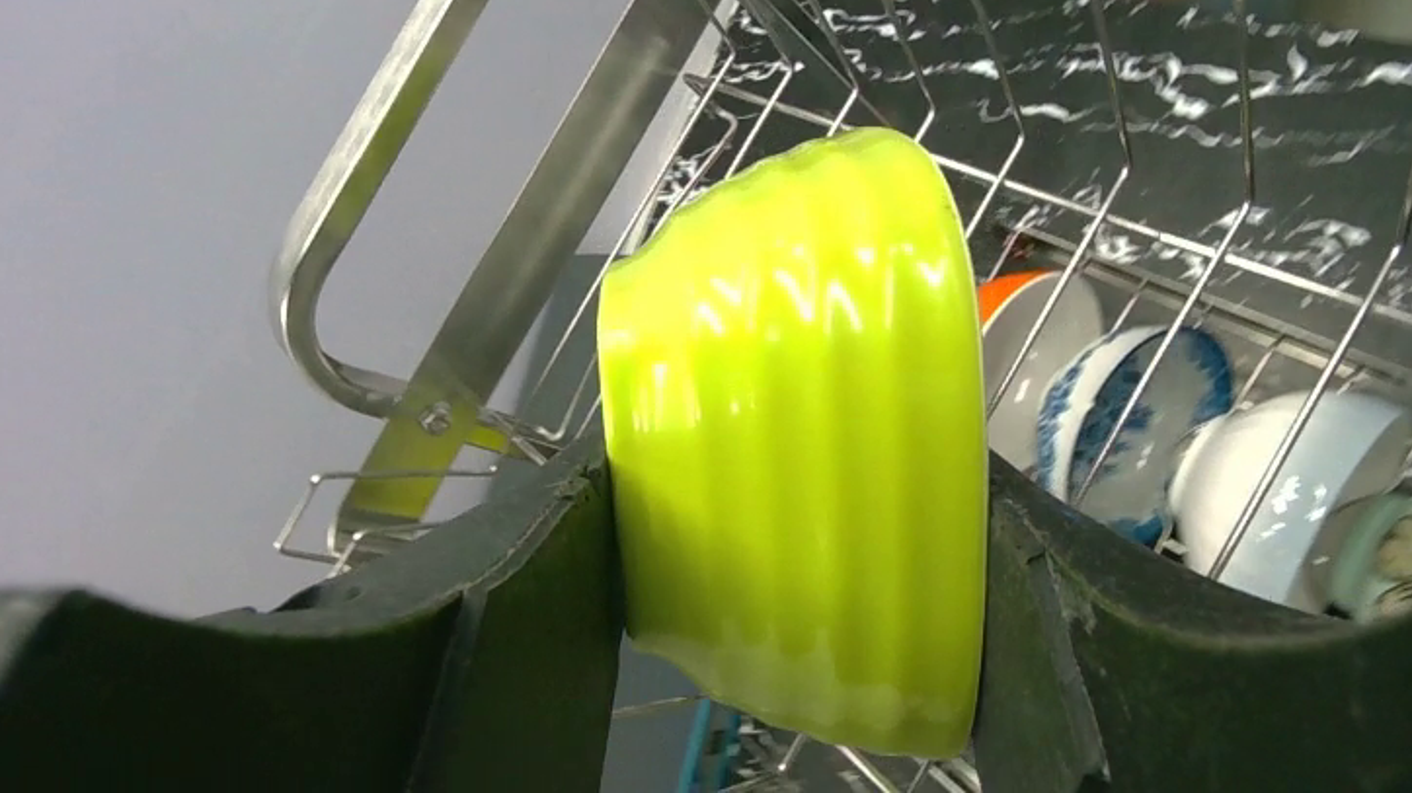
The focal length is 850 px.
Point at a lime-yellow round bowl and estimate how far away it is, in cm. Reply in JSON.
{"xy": [786, 330], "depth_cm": 10.9}
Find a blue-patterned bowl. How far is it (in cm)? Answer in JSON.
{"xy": [1091, 388], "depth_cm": 38.3}
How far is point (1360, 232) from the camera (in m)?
0.475
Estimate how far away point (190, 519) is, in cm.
58.7
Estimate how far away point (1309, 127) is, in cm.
50.9
